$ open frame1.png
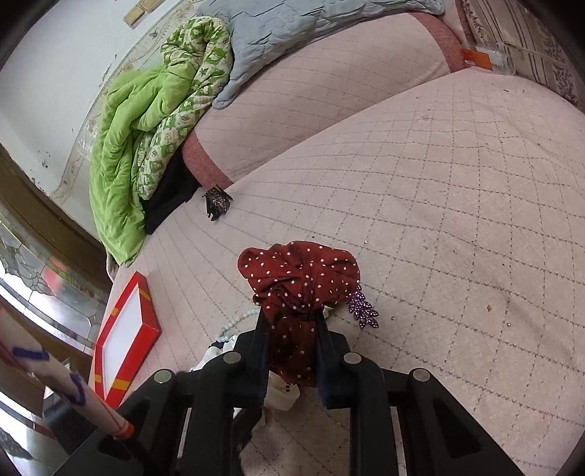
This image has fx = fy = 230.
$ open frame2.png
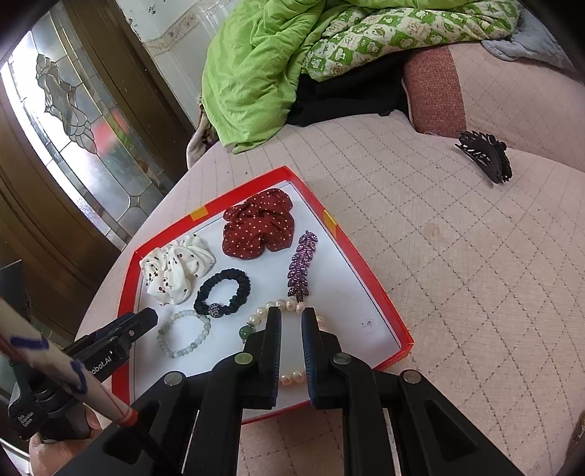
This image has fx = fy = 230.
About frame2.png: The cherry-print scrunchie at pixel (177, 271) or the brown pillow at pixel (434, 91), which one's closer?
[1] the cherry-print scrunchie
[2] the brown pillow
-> [1] the cherry-print scrunchie
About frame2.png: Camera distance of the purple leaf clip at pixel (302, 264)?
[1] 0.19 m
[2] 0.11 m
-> [1] 0.19 m
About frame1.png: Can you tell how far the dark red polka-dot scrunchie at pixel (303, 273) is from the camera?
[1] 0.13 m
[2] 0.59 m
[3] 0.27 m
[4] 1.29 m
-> [1] 0.13 m
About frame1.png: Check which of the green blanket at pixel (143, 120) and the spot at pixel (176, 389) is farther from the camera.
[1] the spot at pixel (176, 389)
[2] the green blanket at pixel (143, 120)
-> [2] the green blanket at pixel (143, 120)
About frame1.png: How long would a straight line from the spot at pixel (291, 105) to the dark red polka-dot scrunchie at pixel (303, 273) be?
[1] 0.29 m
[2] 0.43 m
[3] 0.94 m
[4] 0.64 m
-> [2] 0.43 m
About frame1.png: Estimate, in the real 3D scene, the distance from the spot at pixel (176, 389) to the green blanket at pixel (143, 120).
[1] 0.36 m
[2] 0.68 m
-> [2] 0.68 m
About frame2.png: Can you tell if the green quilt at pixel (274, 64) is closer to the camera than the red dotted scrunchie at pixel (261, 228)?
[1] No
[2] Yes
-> [1] No
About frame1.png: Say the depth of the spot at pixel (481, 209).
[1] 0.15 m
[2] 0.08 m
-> [1] 0.15 m
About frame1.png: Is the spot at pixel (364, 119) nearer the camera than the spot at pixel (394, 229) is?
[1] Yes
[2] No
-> [2] No
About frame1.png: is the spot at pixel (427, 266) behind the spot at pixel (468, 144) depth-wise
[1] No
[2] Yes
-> [1] No
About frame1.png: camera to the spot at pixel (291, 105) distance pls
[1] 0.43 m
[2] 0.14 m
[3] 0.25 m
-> [1] 0.43 m
